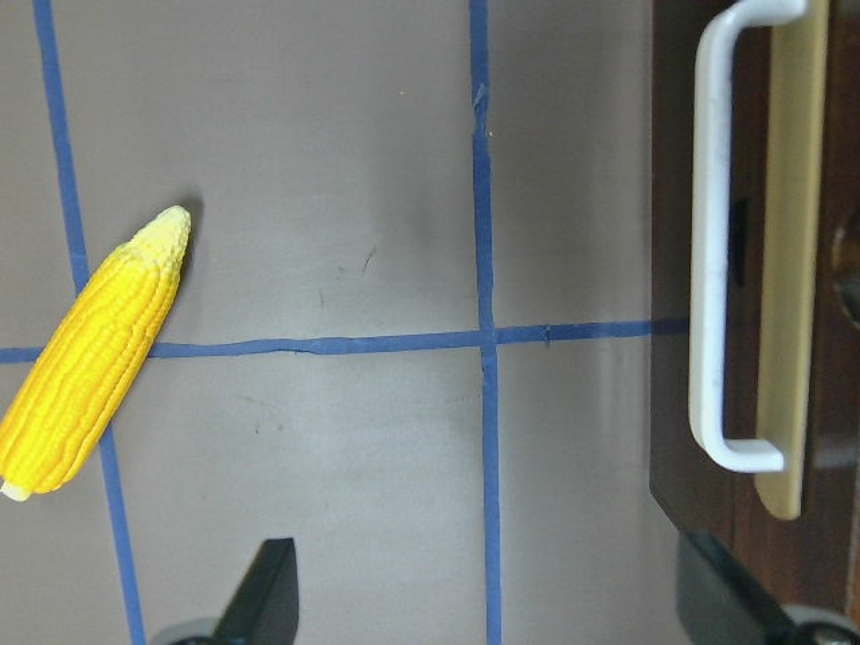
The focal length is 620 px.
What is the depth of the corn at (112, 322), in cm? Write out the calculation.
Actual span: about 19.2 cm
Opposite edges: (10, 497), (180, 207)
Span in the image = sqrt((180 - 10)^2 + (497 - 207)^2) = 336 px
Distance = focal length * actual span / span in the image = 620 * 19.2 / 336 = 35.4 cm
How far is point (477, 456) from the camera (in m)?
0.405
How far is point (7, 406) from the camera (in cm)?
39.0
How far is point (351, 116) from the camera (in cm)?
36.0
